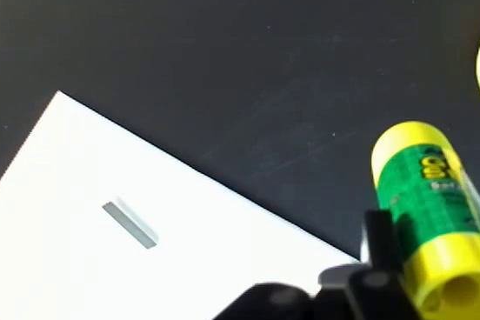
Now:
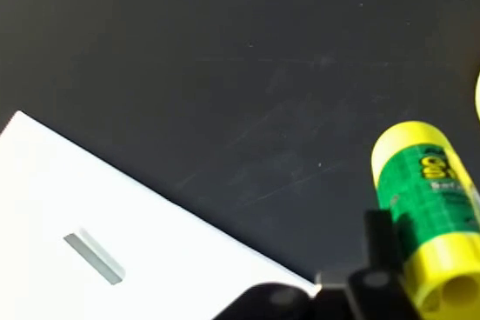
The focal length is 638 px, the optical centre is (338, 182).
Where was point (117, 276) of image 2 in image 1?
[152, 241]
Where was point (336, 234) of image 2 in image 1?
[349, 198]
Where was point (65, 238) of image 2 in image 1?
[103, 207]
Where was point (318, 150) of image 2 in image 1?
[332, 121]
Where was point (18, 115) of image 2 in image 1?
[59, 95]
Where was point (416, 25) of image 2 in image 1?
[421, 3]
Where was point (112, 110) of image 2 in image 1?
[144, 88]
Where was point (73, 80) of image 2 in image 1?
[108, 62]
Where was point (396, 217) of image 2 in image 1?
on the gripper
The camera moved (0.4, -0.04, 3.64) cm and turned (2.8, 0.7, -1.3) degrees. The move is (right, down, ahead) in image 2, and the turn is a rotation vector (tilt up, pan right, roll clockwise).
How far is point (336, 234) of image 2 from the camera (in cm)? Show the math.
Match in image 1: (349, 198)
Lens distortion: small
Without the rotation = (349, 198) rotated by (-2.8, -0.7, 1.3) degrees = (340, 229)
Disparity in y = 229 − 234 = -5 px, too small to triangulate
Estimated depth ≈ 44.3 cm
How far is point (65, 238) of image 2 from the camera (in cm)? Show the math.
Match in image 1: (103, 207)
Lens distortion: small
Without the rotation = (103, 207) rotated by (-2.8, -0.7, 1.3) degrees = (93, 233)
Disparity in x = 93 − 65 = 28 px
Pixels from centre = 93 − 338 = -245 px
Depth = (focal length × move right − pixels from centre × move ahead) ÷ disparity = (638 × 0.4 − (-245) × 3.64) ÷ 28 = (255.2 − (-891.8)) ÷ 28 = 1147 ÷ 28 = 41.0 cm
